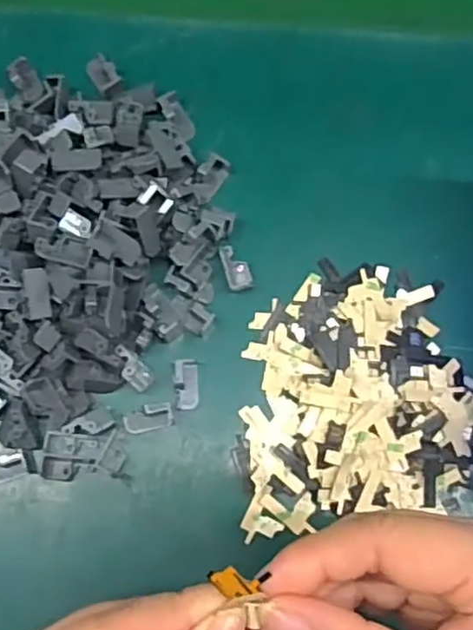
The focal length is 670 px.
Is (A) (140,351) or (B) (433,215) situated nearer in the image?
(A) (140,351)

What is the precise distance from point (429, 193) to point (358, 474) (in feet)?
0.443

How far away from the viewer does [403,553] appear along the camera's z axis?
0.575 ft

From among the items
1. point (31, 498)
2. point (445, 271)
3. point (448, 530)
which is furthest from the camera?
point (445, 271)

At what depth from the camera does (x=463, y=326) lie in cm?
30.9

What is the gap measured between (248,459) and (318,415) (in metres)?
0.036

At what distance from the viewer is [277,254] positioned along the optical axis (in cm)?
31.5

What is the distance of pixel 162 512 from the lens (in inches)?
11.13

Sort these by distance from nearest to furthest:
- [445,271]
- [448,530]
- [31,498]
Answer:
[448,530], [31,498], [445,271]

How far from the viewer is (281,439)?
11.33 inches

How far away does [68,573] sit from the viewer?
10.73 inches

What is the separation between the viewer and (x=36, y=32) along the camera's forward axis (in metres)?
0.339

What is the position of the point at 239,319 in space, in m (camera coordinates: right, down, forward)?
(0.001, 0.003, 0.306)

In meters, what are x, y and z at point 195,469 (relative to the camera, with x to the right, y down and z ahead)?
(-0.018, 0.067, 0.288)

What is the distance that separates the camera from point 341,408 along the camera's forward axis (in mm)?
289

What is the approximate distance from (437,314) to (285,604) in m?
0.168

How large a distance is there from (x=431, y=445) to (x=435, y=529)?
4.42 inches

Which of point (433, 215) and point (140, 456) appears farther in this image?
point (433, 215)

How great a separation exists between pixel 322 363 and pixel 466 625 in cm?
13.8

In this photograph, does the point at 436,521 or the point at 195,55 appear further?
the point at 195,55

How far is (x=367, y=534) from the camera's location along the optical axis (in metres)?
0.182

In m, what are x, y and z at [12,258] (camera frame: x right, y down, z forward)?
(-0.091, -0.023, 0.271)

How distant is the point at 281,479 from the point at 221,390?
0.153ft
